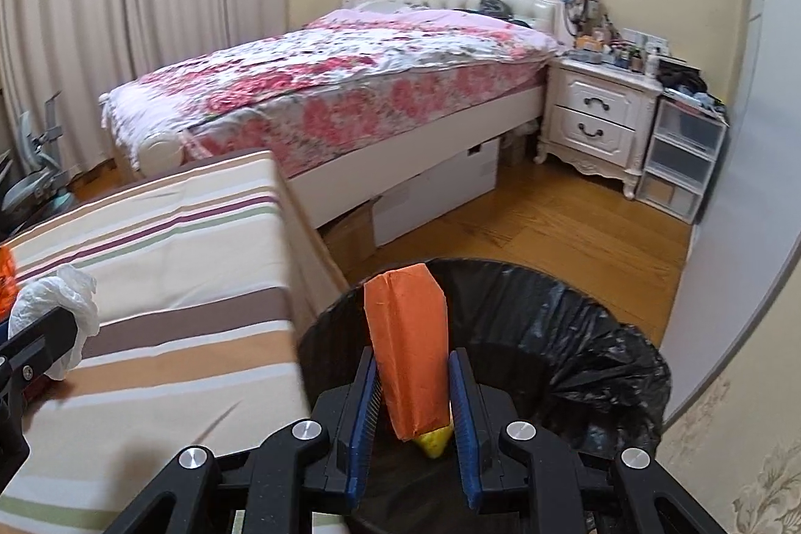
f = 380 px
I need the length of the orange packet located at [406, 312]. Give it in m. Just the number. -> 0.051
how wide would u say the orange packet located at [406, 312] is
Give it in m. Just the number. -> 0.023
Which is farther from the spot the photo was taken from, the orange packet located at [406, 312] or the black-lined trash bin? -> black-lined trash bin
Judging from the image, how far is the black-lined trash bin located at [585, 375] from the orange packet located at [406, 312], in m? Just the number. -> 0.217
